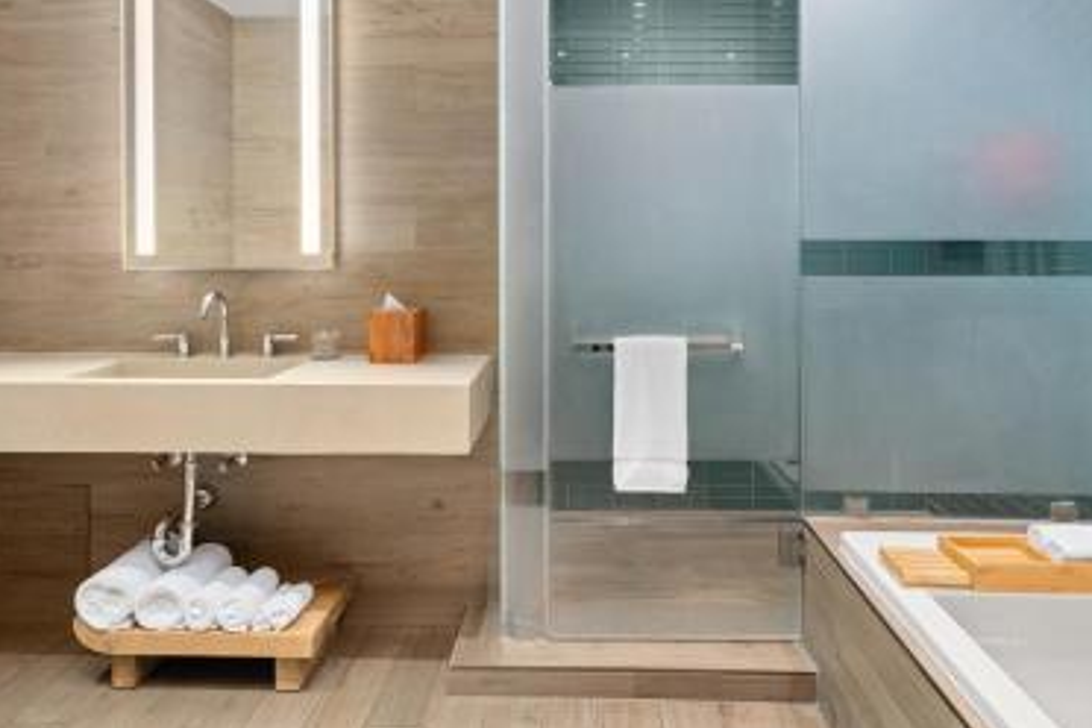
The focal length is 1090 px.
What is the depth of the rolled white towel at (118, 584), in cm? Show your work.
Edges: (78, 619), (159, 565)
True span ~ 25.8 cm
Span in the image = sqrt((159 - 78)**2 + (619 - 565)**2) = 97 px
Depth = focal length * true span / span in the image = 1090 * 25.8 / 97 = 289.9 cm
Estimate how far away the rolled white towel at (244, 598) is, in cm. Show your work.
Edges: (270, 567), (226, 630)
True span ~ 20.3 cm
Span in the image = sqrt((270 - 226)**2 + (630 - 567)**2) = 77 px
Depth = focal length * true span / span in the image = 1090 * 20.3 / 77 = 287.4 cm
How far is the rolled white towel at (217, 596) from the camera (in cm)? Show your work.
Edges: (233, 565), (198, 630)
True span ~ 19.5 cm
Span in the image = sqrt((233 - 198)**2 + (630 - 565)**2) = 74 px
Depth = focal length * true span / span in the image = 1090 * 19.5 / 74 = 287.2 cm
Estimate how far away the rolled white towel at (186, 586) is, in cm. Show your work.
Edges: (214, 543), (148, 628)
True span ~ 28.6 cm
Span in the image = sqrt((214 - 148)**2 + (628 - 543)**2) = 108 px
Depth = focal length * true span / span in the image = 1090 * 28.6 / 108 = 288.6 cm
